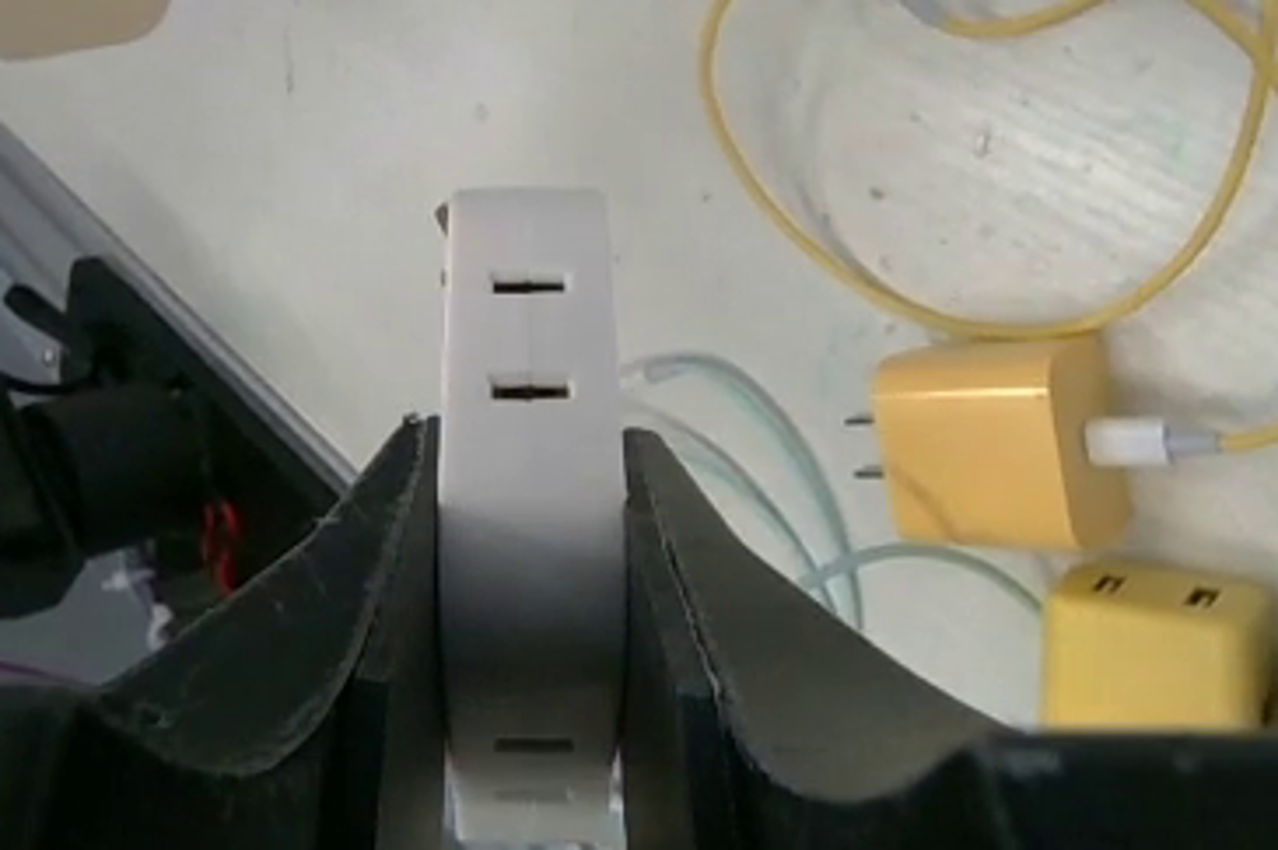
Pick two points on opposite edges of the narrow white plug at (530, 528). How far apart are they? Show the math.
Physical size ≈ 6.6 cm
Endpoints: (530, 190), (530, 841)
Apparent size = 841 - 190 = 651 px
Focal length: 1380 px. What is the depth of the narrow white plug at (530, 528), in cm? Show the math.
Depth = focal length × physical size / apparent size = 1380 × 6.6 / 651 = 14.0 cm
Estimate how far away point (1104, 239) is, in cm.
28.4
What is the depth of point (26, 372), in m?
0.67
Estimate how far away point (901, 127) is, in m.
0.31
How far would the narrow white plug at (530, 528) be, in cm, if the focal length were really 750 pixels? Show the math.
Depth = focal length × physical size / apparent size = 750 × 6.6 / 651 = 7.6 cm
